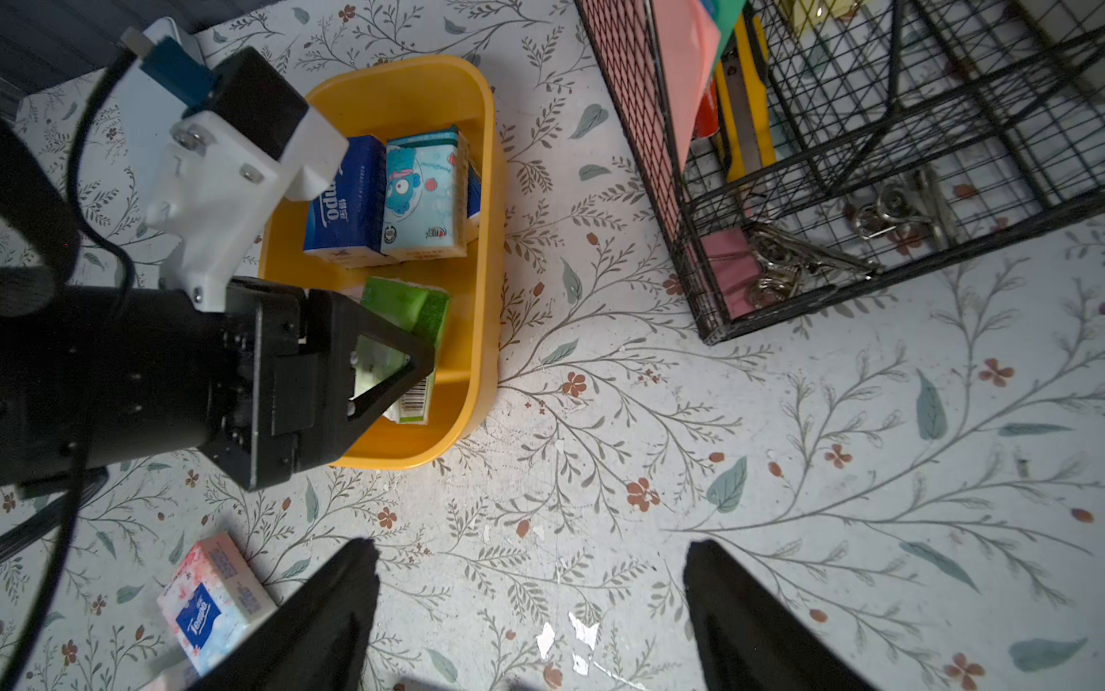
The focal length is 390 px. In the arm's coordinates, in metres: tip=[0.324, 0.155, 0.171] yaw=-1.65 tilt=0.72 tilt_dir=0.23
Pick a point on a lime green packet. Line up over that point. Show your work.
Lime green packet: at (412, 306)
Going straight down, the gripper lands at: (604, 479)
Offset right in the image: about -0.096 m
Offset up in the image: about 0.092 m
Image right, in the arm's axes = (cos(yaw), sin(yaw)) = (cos(-1.65), sin(-1.65)) = (-0.079, -0.997)
Image up, in the arm's axes = (-sin(yaw), cos(yaw)) = (0.997, -0.079)
Move = offset right * image right + offset up * image up = -0.096 * (-0.079, -0.997) + 0.092 * (0.997, -0.079) = (0.099, 0.088) m
Goal = tip + move = (0.324, 0.155) + (0.099, 0.088) = (0.423, 0.243) m
Length of the move = sqrt(0.099^2 + 0.088^2) = 0.132 m
Lined up already (within 0.02 m)? 0.132 >= 0.02, so no
